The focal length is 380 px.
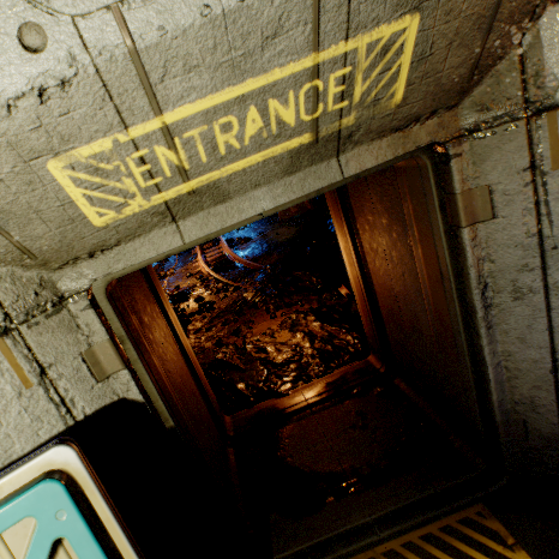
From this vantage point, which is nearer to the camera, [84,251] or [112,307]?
[84,251]

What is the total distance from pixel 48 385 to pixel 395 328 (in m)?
2.96

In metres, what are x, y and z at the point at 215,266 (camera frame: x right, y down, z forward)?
(-1.79, -0.33, 10.33)

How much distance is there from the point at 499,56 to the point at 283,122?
40.9 inches

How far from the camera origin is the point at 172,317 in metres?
3.63

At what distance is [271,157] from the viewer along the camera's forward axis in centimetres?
176

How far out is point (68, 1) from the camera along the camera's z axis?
1.08m

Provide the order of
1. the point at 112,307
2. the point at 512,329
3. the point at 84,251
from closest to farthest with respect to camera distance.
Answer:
the point at 84,251, the point at 112,307, the point at 512,329

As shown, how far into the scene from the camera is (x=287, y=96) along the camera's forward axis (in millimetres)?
1539

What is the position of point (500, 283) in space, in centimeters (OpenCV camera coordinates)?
(123, 3, 232)

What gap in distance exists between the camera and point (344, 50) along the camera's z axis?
149cm

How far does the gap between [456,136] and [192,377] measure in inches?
115

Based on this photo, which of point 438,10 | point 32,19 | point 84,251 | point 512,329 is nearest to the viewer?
point 32,19

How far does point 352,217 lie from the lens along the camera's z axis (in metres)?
3.66

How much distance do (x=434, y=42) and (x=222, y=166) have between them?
0.97 m

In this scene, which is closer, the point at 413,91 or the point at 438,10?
the point at 438,10

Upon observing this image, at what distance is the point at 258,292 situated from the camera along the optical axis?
7369mm

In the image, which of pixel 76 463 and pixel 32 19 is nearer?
pixel 32 19

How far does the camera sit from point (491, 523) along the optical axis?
2.64 meters

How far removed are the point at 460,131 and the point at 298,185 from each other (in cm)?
86

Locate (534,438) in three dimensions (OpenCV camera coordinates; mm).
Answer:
(1646, 1047, 2681)

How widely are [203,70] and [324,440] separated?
334cm

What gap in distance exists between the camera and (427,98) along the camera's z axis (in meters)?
1.89
